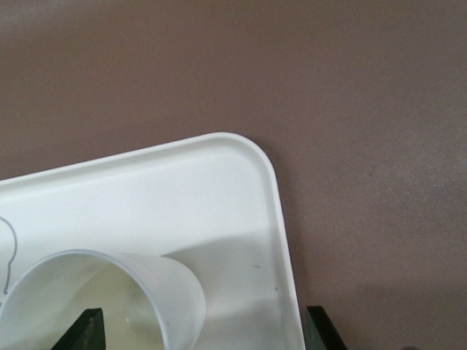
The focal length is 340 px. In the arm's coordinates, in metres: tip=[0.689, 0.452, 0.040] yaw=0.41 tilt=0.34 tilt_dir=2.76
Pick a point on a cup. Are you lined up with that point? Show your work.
Cup: at (151, 299)
Going straight down, the gripper lands at: (204, 312)
Gap right in the image: about -0.008 m
Gap up in the image: about 0.013 m
Image right, in the arm's axes = (cos(yaw), sin(yaw)) = (cos(0.41), sin(0.41)) = (0.917, 0.399)
Image up, in the arm's axes = (-sin(yaw), cos(yaw)) = (-0.399, 0.917)
Move = gap right * image right + gap up * image up = -0.008 * (0.917, 0.399) + 0.013 * (-0.399, 0.917) = (-0.013, 0.009) m
Target = tip + move = (0.689, 0.452) + (-0.013, 0.009) = (0.676, 0.461) m
Distance to move = sqrt((-0.013)^2 + 0.009^2) = 0.016 m
Lined up (within 0.02 m)? 0.016 < 0.02, so yes
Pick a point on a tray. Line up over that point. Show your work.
Tray: at (192, 200)
Going straight down, the gripper lands at: (204, 312)
Gap right in the image: about -0.017 m
Gap up in the image: about 0.058 m
Image right, in the arm's axes = (cos(yaw), sin(yaw)) = (cos(0.41), sin(0.41)) = (0.917, 0.399)
Image up, in the arm's axes = (-sin(yaw), cos(yaw)) = (-0.399, 0.917)
Move = gap right * image right + gap up * image up = -0.017 * (0.917, 0.399) + 0.058 * (-0.399, 0.917) = (-0.039, 0.046) m
Target = tip + move = (0.689, 0.452) + (-0.039, 0.046) = (0.650, 0.498) m
Distance to move = sqrt((-0.039)^2 + 0.046^2) = 0.060 m
Lined up before moving (within 0.02 m)? 0.060 >= 0.02, so no
